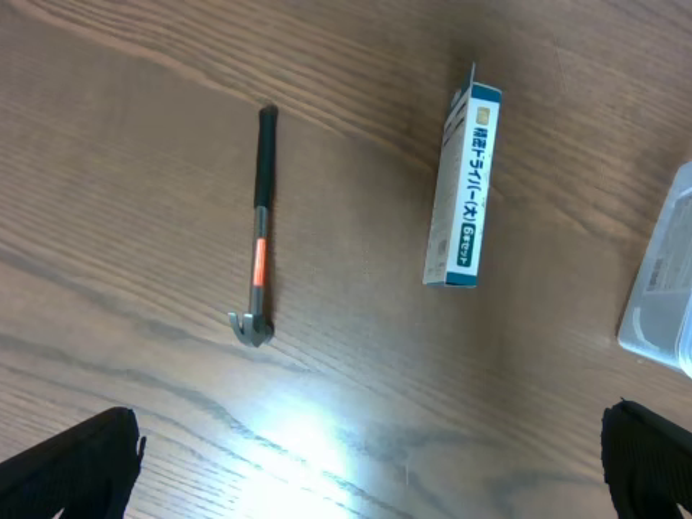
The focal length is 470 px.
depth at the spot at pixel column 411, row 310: 37.0 centimetres
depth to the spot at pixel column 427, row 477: 35.9 centimetres
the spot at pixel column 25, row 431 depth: 37.1 centimetres
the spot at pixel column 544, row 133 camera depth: 37.8 centimetres
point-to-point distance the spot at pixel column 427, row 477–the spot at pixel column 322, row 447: 8.5 centimetres
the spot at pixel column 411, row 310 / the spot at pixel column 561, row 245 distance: 13.3 centimetres
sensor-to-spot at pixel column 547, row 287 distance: 36.8 centimetres
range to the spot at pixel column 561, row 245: 37.1 centimetres
